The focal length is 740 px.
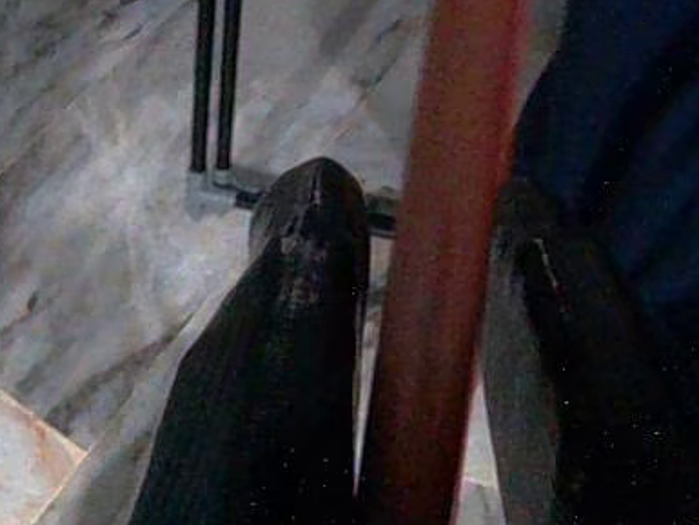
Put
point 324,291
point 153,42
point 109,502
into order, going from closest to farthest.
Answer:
point 324,291
point 109,502
point 153,42

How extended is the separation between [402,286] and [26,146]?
2.903 feet

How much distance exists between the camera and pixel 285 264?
0.232 ft

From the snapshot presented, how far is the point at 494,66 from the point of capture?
0.080m

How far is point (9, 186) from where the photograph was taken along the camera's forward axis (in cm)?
84.0

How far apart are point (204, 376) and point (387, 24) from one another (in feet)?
3.187

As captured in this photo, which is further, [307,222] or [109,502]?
[109,502]

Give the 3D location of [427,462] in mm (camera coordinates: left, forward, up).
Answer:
(-8, 73, -19)

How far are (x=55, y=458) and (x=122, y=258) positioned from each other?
0.213m

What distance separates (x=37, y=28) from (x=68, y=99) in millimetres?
123

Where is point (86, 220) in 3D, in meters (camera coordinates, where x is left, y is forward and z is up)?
(0.297, 0.830, 0.047)

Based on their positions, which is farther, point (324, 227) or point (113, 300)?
point (113, 300)

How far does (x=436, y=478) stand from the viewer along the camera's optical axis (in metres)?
0.074

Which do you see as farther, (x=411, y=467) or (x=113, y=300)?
(x=113, y=300)

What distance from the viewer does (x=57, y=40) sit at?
3.030 ft

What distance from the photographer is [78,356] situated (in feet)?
2.533

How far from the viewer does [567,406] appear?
0.062 meters

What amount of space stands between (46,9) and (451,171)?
3.308 ft

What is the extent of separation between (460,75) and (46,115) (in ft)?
2.952

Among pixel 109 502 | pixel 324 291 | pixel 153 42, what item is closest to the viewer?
pixel 324 291

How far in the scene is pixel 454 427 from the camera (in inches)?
2.95

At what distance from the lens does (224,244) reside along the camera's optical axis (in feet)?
2.725

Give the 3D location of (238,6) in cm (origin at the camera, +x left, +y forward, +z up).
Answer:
(10.4, 67.2, 24.0)
